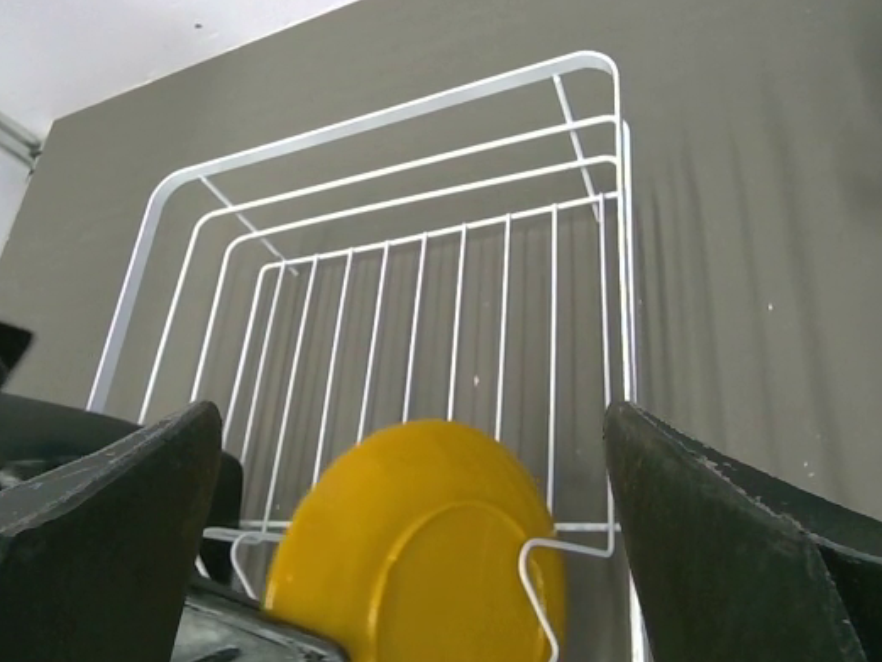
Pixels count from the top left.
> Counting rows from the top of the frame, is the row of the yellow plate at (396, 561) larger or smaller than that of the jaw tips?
larger
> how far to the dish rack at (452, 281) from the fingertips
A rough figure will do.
30 centimetres
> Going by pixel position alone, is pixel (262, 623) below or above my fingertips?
below
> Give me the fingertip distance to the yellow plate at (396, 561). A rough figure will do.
10 centimetres
